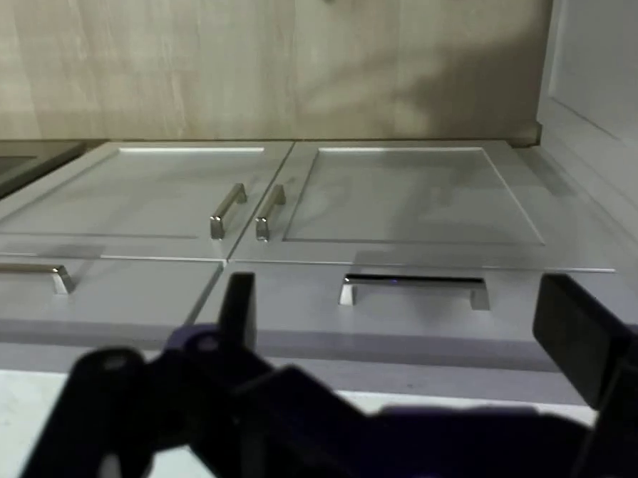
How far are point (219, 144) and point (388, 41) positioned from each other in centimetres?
39.6

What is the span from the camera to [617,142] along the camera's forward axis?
70.4 centimetres

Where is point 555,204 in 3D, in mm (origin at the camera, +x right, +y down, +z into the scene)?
(336, -50, 761)

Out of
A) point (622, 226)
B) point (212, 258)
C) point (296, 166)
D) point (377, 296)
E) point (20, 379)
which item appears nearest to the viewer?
point (20, 379)

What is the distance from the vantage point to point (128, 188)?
84.8 cm

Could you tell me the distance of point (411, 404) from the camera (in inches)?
15.08

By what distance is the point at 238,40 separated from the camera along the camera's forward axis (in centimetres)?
104.6

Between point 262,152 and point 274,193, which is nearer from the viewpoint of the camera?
point 274,193

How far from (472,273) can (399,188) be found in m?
0.290

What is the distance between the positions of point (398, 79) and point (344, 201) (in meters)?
0.388

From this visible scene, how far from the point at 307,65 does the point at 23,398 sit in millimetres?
833

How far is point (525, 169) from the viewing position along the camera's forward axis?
3.005 ft

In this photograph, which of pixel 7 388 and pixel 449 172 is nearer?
pixel 7 388

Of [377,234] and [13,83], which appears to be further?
[13,83]

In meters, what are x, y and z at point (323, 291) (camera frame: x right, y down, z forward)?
(0.005, 0.055, 0.551)

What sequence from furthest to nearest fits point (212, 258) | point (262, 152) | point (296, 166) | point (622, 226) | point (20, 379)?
point (262, 152)
point (296, 166)
point (622, 226)
point (212, 258)
point (20, 379)

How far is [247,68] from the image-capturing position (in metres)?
1.068

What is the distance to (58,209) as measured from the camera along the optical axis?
76.4cm

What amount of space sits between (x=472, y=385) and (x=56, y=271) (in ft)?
1.387

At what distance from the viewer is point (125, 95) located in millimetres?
1112

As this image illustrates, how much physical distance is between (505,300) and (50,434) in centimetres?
49.7

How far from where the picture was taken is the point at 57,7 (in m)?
1.050

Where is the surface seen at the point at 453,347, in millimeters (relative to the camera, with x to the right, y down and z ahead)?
(115, 93, 457)
